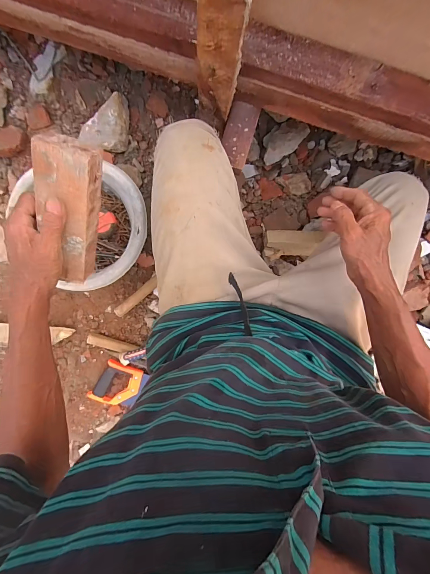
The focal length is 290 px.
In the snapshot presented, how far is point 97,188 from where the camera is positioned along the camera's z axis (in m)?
0.320

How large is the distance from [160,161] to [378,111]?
350mm

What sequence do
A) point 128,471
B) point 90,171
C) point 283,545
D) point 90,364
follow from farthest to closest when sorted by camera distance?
point 90,364 → point 90,171 → point 128,471 → point 283,545

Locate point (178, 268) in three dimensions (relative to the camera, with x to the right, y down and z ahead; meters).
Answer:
(-0.058, -0.029, 0.460)

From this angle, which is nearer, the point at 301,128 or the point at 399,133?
the point at 399,133

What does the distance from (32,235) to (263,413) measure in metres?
0.307

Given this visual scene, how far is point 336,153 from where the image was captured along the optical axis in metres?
0.705

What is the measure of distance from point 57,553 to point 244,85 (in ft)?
1.903

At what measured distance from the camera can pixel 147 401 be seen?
0.268 meters

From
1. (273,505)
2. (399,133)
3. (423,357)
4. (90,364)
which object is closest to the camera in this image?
(273,505)

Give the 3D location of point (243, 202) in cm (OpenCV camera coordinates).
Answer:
(7.3, -21.8, 73.4)

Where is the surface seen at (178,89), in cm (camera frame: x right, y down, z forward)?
(-8.5, -46.4, 67.0)

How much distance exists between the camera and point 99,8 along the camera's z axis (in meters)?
0.410

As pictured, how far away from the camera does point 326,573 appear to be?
0.130 m

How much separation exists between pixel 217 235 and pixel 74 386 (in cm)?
64.1

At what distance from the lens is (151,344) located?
18.58 inches

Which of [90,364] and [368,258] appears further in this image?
[90,364]

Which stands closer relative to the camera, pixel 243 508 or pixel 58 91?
pixel 243 508

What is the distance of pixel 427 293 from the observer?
75.7 centimetres

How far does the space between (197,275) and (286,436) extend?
29.3 centimetres

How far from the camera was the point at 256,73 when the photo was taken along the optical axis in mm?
432

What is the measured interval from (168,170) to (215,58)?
16.5 cm

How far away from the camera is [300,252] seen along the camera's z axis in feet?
2.337
